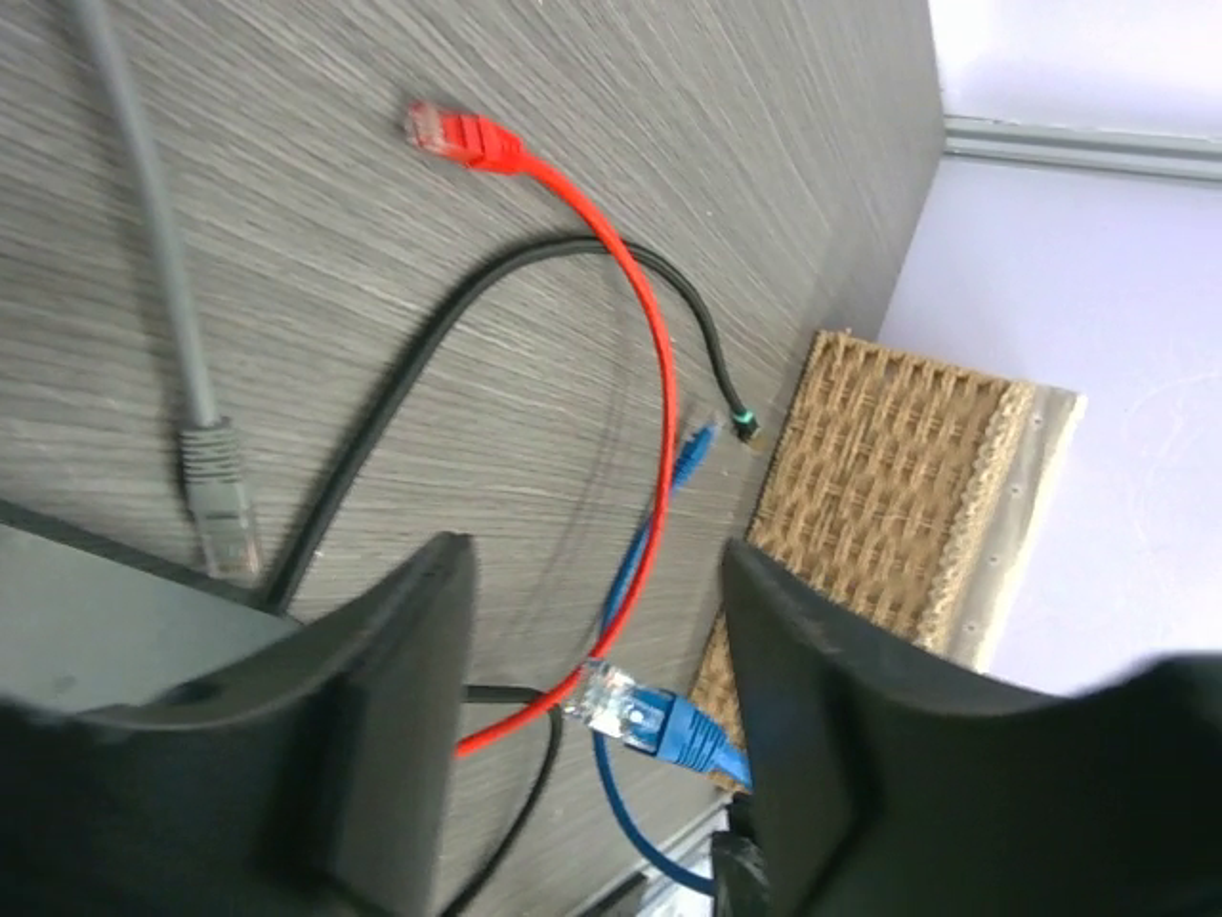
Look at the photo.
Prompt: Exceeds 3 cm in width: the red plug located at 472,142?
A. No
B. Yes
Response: A. No

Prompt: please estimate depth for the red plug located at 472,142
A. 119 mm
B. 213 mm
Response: B. 213 mm

